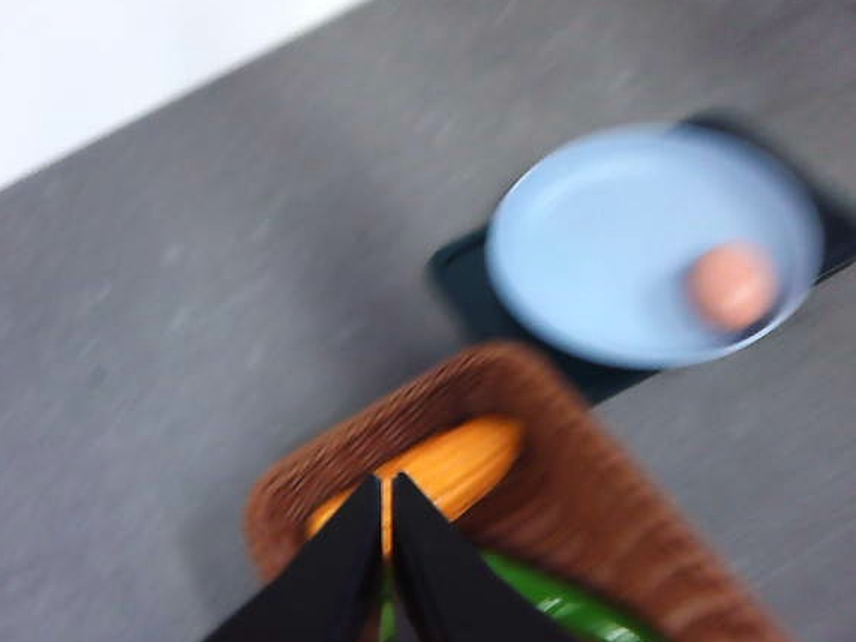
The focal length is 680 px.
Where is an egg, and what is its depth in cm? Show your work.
Position in the image: (733, 278)
Endpoints: (712, 249), (756, 322)
Apparent span = sqrt((756 - 712)^2 + (322 - 249)^2) = 85 px
Physical span: about 5.8 cm
Depth = focal length * physical span / apparent span = 680 * 5.8 / 85 = 46.4 cm
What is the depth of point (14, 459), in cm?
52.5
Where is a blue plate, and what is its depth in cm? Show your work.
Position in the image: (597, 236)
Endpoints: (488, 264), (820, 227)
Apparent span = sqrt((820 - 488)^2 + (264 - 227)^2) = 334 px
Physical span: about 23.6 cm
Depth = focal length * physical span / apparent span = 680 * 23.6 / 334 = 48.0 cm
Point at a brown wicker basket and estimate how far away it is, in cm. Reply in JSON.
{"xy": [574, 510], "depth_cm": 40.2}
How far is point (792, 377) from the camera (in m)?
0.44
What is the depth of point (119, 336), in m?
0.57
